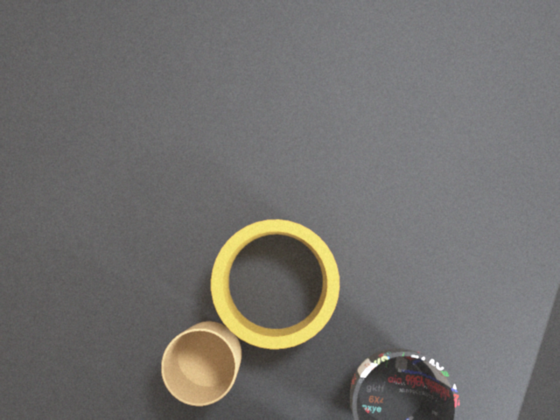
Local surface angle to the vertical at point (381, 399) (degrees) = 90
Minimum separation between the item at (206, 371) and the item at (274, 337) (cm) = 0.6
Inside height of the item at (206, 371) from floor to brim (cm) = 5.4
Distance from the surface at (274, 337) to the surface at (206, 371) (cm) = 7.7
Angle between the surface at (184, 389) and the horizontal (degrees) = 89
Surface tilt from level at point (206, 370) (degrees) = 0
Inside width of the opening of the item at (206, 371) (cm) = 5.0
